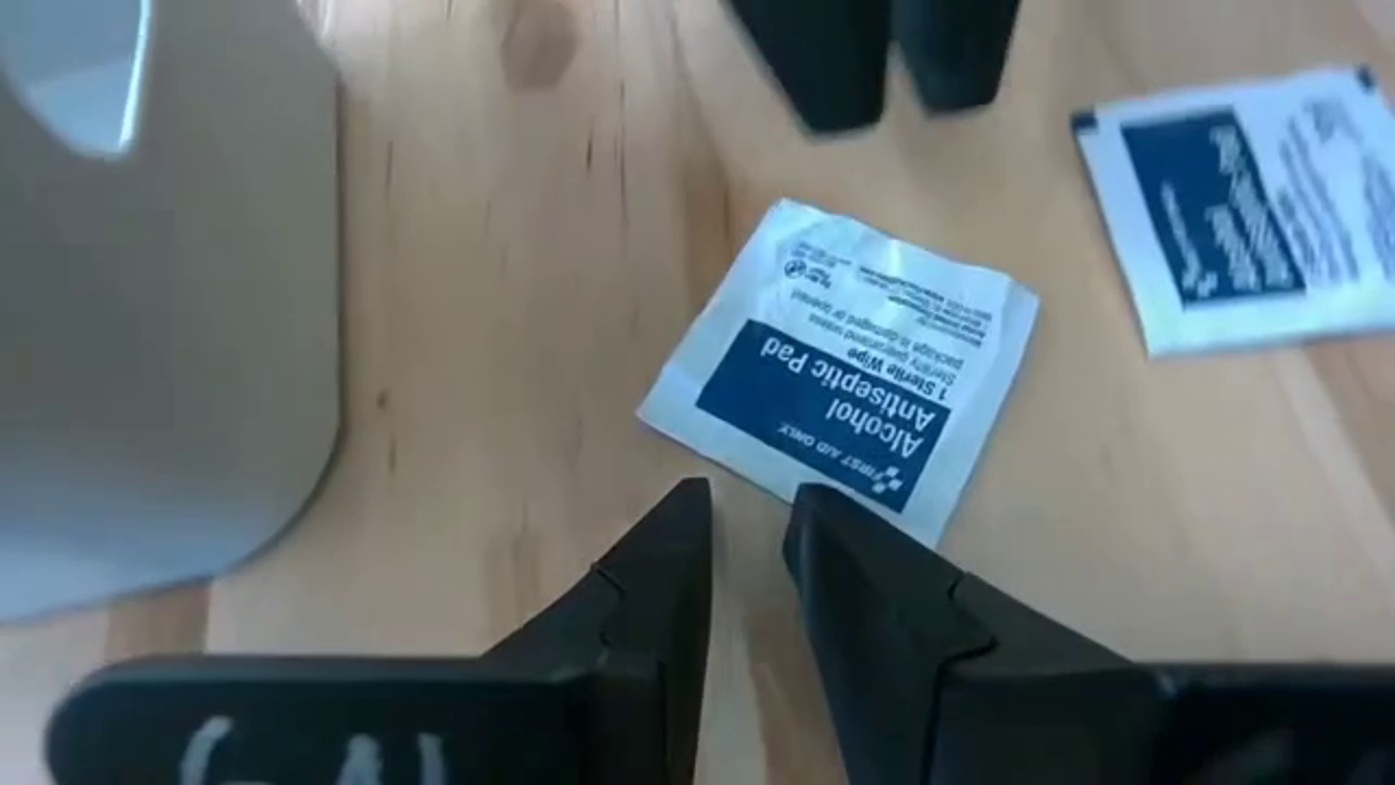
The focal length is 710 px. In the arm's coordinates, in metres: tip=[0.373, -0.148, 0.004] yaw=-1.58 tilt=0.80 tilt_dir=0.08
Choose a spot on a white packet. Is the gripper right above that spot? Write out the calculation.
White packet: pixel (835, 380)
Where the gripper would land: (768, 522)
Error right in the picture ≈ 0.012 m
Error up in the picture ≈ 0.021 m
Picture right, in the arm's axes = (cos(yaw), sin(yaw)) = (cos(-1.58), sin(-1.58)) = (-0.009, -1.000)
Picture up, in the arm's axes = (-sin(yaw), cos(yaw)) = (1.000, -0.009)
Move = error right × picture right + error up × picture up = 0.012 × (-0.009, -1.000) + 0.021 × (1.000, -0.009) = (0.021, -0.012) m
Goal = tip + move = (0.373, -0.148) + (0.021, -0.012) = (0.394, -0.160) m
Distance to move = √(0.021² + (-0.012)²) = 0.024 m
Lined up (within 0.02 m)? 0.024 ≥ 0.02, so no
